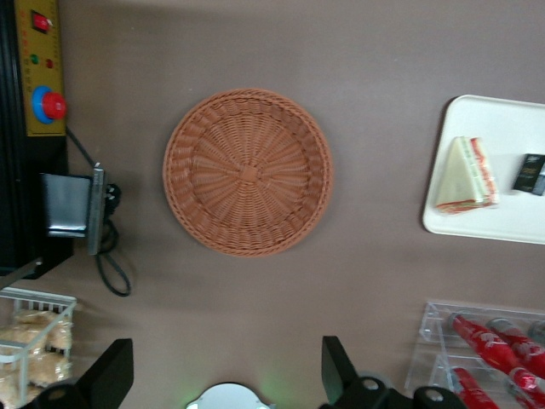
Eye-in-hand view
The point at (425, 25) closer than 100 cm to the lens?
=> Yes
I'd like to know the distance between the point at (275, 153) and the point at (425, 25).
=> 34.4 cm
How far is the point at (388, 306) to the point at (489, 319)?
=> 23.0 cm
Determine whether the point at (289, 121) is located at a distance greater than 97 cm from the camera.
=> No
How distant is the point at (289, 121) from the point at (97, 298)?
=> 52.8 cm
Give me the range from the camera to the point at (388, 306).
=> 70.4 cm
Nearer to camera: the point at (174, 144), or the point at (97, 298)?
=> The point at (174, 144)
